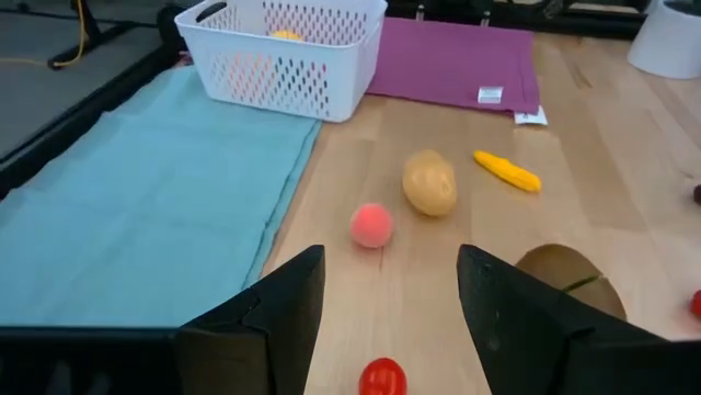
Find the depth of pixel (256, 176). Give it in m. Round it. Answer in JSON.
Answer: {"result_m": 0.31}
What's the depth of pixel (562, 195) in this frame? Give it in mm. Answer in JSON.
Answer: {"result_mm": 306}
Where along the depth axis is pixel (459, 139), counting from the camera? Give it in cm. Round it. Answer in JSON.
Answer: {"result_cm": 36}
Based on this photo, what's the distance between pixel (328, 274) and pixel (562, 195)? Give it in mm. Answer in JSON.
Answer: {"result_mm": 215}
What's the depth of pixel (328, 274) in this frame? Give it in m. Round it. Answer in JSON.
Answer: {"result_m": 0.24}
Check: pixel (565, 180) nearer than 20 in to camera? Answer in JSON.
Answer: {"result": true}
